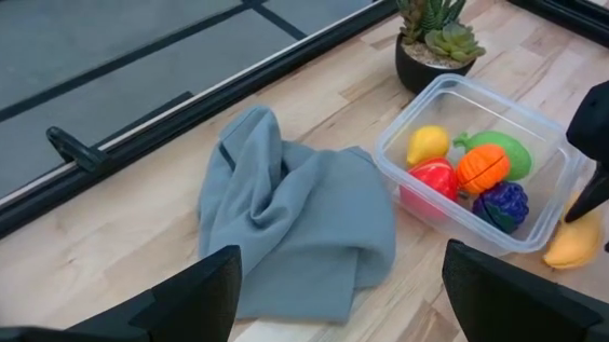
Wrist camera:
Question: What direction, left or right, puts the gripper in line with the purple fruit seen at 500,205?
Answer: right

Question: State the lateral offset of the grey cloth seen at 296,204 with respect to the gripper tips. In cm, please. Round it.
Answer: For the grey cloth seen at 296,204: 2 cm left.

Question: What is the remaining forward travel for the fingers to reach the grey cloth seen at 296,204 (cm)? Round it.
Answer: Approx. 18 cm.

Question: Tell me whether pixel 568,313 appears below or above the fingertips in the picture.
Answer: Pixel 568,313 appears below the fingertips in the picture.

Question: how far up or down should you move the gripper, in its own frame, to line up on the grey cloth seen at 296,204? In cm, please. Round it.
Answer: The gripper's vertical error to the grey cloth seen at 296,204, expressed in its own frame, is 5 cm down.

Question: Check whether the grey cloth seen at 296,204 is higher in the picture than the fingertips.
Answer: Yes.

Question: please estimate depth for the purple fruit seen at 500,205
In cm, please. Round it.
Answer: Around 33 cm.

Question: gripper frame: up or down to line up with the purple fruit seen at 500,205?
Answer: In the tool frame, pointing straight at the purple fruit seen at 500,205 requires the gripper to move down.

